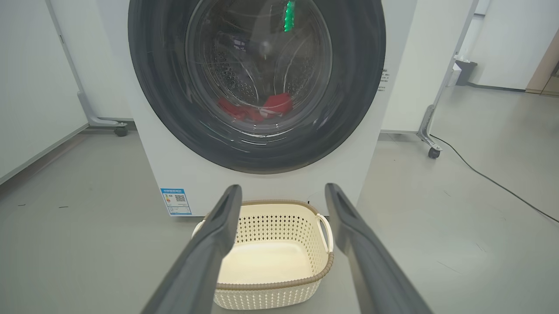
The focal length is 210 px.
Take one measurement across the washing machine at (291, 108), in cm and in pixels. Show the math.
True size ≈ 55.0 cm
Edge pixels: (130, 108), (385, 108)
Apparent size = 385 − 130 = 255 px
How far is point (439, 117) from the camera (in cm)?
152.1
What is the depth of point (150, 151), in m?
0.498
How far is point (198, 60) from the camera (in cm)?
42.9
